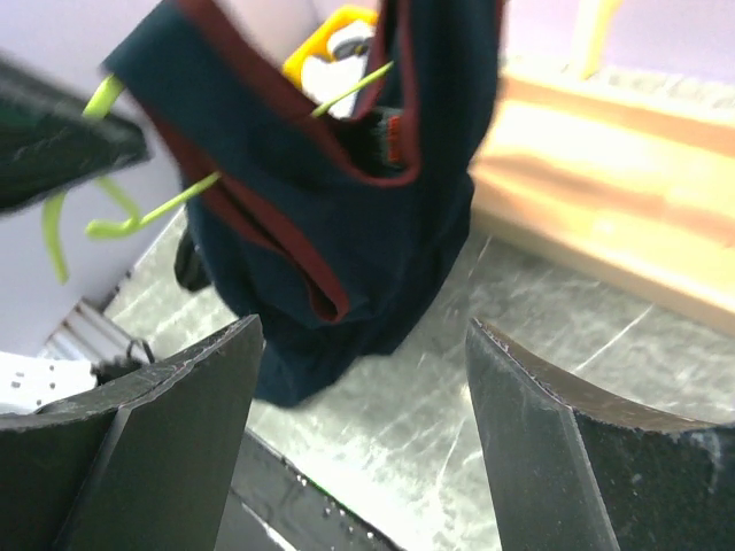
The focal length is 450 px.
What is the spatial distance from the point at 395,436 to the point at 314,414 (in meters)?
0.11

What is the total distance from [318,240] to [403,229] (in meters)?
0.08

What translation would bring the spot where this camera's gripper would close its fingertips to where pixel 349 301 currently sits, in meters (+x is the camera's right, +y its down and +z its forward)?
(-0.018, 0.006, 0.243)

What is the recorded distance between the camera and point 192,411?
9.7cm

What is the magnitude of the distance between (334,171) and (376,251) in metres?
0.10

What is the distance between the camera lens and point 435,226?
44.0 cm

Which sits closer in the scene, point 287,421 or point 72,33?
point 287,421

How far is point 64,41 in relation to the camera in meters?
0.60

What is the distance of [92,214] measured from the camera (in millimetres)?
712

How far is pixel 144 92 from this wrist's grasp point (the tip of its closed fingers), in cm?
16.0

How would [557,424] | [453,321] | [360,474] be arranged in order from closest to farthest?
[557,424] < [360,474] < [453,321]

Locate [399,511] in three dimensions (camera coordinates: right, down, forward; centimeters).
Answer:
(2.4, 25.5, 47.9)

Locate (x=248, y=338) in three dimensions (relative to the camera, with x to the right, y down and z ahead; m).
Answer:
(-0.039, 0.020, 0.137)

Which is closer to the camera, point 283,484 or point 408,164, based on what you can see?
point 408,164

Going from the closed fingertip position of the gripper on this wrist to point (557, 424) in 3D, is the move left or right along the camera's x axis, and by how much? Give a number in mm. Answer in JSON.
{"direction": "right", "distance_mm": 35}

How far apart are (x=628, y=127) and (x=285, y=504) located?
2.103 feet

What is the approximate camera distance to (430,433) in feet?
1.66

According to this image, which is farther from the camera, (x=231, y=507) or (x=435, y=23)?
(x=231, y=507)

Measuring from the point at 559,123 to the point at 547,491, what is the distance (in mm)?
654

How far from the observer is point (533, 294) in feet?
1.78

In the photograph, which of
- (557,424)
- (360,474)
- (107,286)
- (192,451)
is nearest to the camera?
(557,424)

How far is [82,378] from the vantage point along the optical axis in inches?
18.38

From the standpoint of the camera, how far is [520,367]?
0.323 ft

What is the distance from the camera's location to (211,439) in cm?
10.8

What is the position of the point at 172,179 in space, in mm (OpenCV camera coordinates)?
(-361, -166, 799)

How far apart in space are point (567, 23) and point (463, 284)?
1.383 feet

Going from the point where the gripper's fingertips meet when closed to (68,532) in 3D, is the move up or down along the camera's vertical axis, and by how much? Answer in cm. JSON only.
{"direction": "down", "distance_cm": 1.8}
